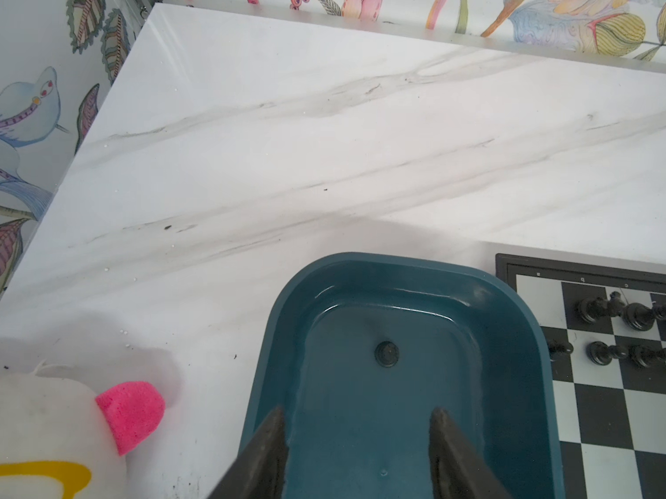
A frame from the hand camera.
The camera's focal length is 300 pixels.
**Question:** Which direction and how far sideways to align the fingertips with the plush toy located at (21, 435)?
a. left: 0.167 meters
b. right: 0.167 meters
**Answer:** a.

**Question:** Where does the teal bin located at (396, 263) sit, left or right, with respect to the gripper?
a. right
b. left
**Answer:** a.

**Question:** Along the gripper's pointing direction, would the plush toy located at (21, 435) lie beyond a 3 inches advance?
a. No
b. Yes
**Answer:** a.

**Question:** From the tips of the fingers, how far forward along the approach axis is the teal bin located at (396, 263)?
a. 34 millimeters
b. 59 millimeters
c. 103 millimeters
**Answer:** c.

